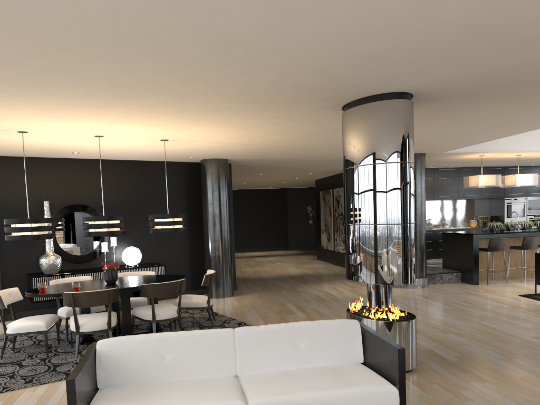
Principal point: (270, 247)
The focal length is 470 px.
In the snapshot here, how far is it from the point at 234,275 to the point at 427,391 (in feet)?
20.9

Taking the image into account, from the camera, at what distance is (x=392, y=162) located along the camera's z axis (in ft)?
14.6

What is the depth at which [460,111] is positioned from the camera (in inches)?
213

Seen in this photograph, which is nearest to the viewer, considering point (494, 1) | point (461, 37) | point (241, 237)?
point (494, 1)

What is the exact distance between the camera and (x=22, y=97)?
4.14 meters

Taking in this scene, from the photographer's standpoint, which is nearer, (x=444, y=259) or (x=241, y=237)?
(x=444, y=259)

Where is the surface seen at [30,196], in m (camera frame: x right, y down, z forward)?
(-4.06, -0.86, 7.90)

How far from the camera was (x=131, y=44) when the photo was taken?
2960 mm

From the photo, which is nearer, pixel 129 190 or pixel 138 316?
pixel 138 316

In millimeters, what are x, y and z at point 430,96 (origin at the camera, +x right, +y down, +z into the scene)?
(1587, -1496, 4616)

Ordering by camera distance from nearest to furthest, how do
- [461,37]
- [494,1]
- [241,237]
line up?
[494,1] → [461,37] → [241,237]

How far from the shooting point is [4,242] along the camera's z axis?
772cm

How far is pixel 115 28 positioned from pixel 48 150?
5.22 meters

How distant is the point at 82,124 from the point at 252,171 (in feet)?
22.7

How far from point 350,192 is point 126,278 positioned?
3659 mm

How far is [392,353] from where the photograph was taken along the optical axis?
9.94 ft

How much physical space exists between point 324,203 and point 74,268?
8.68m

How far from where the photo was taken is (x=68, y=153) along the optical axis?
767cm

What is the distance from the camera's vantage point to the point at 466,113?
5.51 meters

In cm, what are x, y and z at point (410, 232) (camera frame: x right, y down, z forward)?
(137, -14, 454)

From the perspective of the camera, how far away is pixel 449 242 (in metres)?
10.5

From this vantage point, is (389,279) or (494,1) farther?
(389,279)

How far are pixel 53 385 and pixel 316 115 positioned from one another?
401cm
